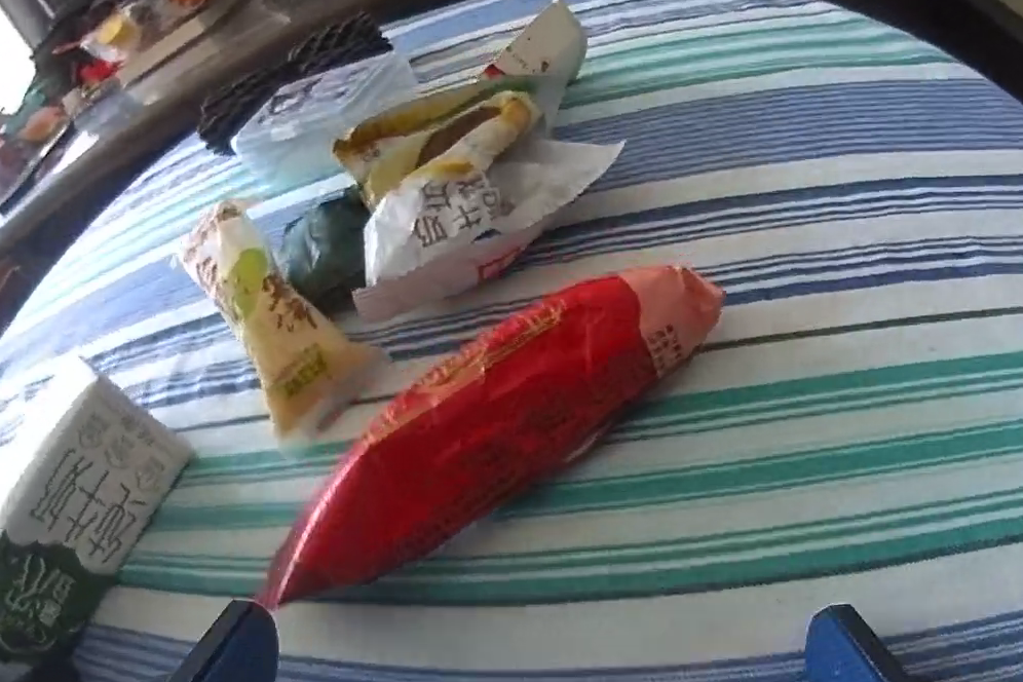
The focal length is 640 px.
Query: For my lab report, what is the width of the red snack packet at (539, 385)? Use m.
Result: 0.033
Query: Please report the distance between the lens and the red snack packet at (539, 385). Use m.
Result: 0.130
